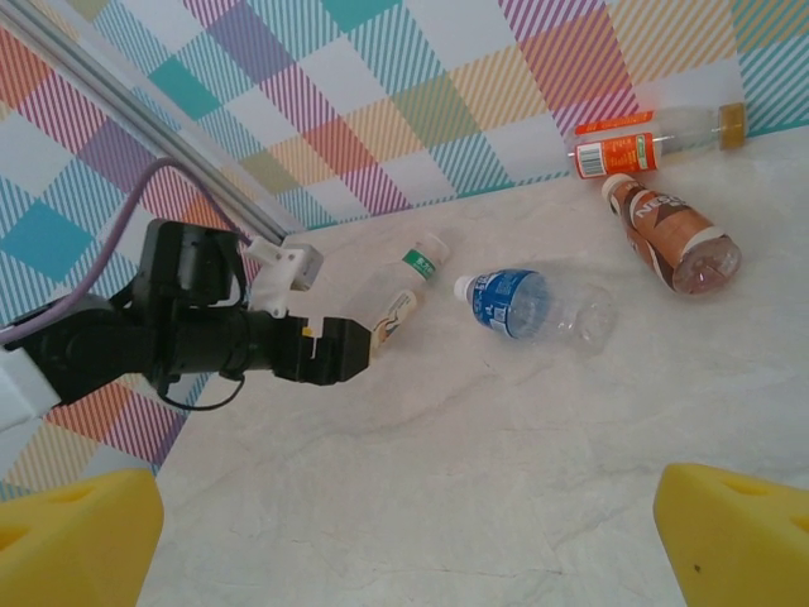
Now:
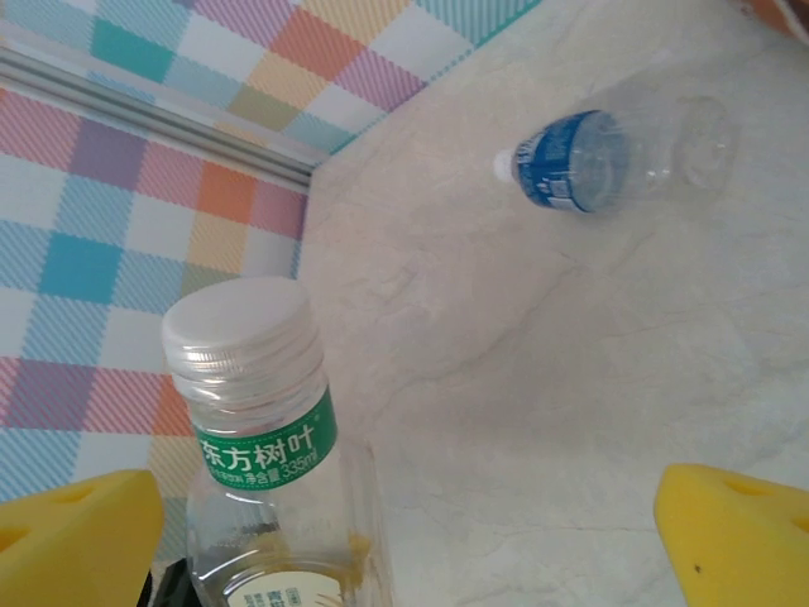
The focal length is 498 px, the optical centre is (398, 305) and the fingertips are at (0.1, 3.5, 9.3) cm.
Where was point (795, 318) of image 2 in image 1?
[624, 441]
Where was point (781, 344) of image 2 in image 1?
[613, 457]
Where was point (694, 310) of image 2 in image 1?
[565, 423]
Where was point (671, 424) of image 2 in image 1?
[533, 499]
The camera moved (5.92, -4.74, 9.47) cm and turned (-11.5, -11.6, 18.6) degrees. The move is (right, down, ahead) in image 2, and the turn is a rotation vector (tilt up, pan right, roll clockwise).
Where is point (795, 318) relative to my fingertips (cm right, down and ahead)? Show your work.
Match in image 1: (624, 441)
Lens distortion: small
With the camera's turn undone = (624, 441) rotated by (11.5, 11.6, -18.6) degrees = (772, 246)
Parallax in y = 246 − 318 = -72 px
Pixels from centre = 246 − 305 = -59 px
Depth = (focal length × move down − pixels from centre × move ahead) ÷ parallax = (498 × (-4.74) − (-59) × 9.47) ÷ (-72) = (-2360.52 − (-558.73)) ÷ (-72) = -1801.79 ÷ (-72) = 25.0 cm
Right of the camera ≈ 20.2 cm
Down from the camera ≈ 0.7 cm
From the fingertips = (right, down, depth) − fingertips = (20.2, 0.7, 25.0) − (0.1, 3.5, 9.3) = (20.1, -2.8, 15.7) cm
Between the fingers? no
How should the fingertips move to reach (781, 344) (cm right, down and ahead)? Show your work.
Match in image 1: (613, 457)
Lens distortion: small
With the camera's turn undone = (613, 457) rotated by (11.5, 11.6, -18.6) degrees = (763, 266)
Parallax in y = 266 − 344 = -78 px
Pixels from centre = 266 − 305 = -39 px
Depth = (focal length × move down − pixels from centre × move ahead) ÷ parallax = (498 × (-4.74) − (-39) × 9.47) ÷ (-78) = (-2360.52 − (-369.33)) ÷ (-78) = -1991.19 ÷ (-78) = 25.5 cm
Right of the camera ≈ 19.9 cm
Down from the camera ≈ 2.0 cm
From the fingertips = (right, down, depth) − fingertips = (19.9, 2.0, 25.5) − (0.1, 3.5, 9.3) = (19.8, -1.5, 16.2) cm
Between the fingers? no
